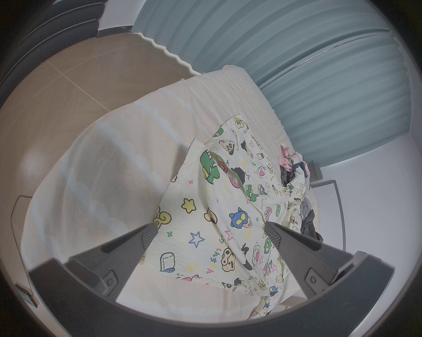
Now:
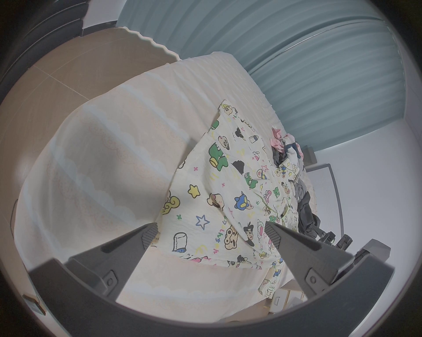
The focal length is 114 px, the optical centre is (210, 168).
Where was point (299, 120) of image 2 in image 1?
[307, 136]
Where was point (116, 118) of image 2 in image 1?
[131, 140]
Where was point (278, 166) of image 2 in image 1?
[285, 185]
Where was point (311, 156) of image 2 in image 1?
[316, 172]
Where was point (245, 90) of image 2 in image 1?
[256, 107]
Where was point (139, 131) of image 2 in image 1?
[154, 156]
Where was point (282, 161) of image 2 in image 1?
[289, 181]
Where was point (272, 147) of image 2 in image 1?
[281, 166]
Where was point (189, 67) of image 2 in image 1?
[204, 83]
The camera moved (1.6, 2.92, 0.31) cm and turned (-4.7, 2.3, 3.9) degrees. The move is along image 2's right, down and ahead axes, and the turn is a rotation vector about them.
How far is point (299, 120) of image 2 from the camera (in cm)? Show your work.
Match in image 1: (307, 136)
Lens distortion: too large to triangulate
Depth ≈ 120.1 cm
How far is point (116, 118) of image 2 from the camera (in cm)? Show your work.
Match in image 1: (131, 140)
Lens distortion: too large to triangulate
Depth ≈ 12.6 cm
